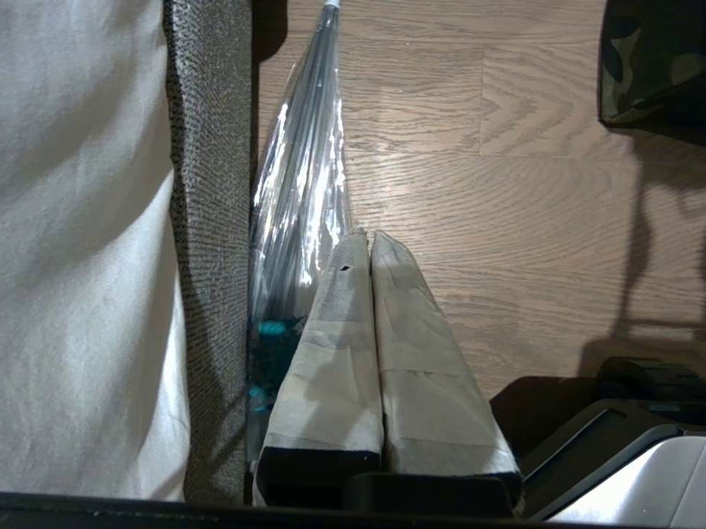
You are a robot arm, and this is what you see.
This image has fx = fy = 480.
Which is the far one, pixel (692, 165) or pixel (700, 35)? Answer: Pixel (692, 165)
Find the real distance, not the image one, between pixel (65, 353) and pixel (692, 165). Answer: 67.6 centimeters
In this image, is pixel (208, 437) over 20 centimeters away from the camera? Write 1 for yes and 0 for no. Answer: 1
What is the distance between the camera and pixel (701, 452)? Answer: 34.1 centimeters
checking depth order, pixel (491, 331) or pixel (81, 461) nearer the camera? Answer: Pixel (81, 461)
